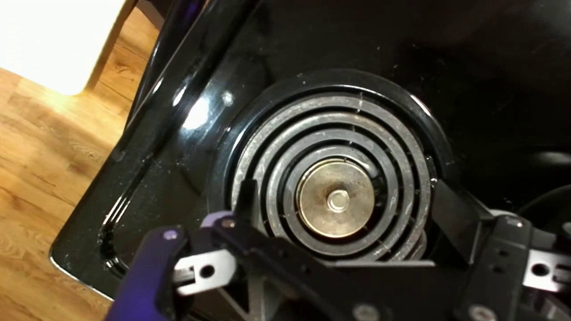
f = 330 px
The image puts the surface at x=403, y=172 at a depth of 23.4 cm.
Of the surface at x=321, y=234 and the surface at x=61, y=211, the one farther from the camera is the surface at x=61, y=211.
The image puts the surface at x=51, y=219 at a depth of 112.2 cm.
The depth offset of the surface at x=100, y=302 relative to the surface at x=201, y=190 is 90.1 cm.
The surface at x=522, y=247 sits 9.7 cm from the camera.
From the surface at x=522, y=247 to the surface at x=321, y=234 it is 14.4 cm.
